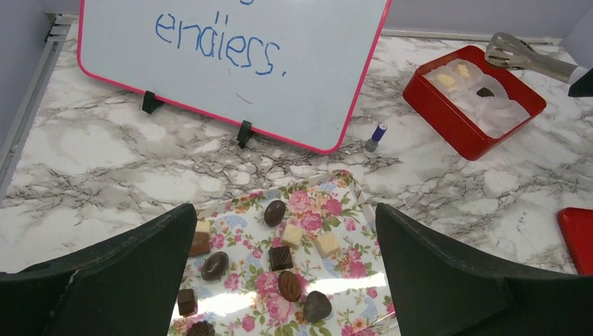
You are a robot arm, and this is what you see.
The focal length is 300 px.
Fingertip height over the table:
248 mm
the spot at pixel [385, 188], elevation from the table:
0 mm
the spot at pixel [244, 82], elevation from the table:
73 mm
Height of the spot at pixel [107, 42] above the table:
64 mm
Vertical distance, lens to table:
385 mm
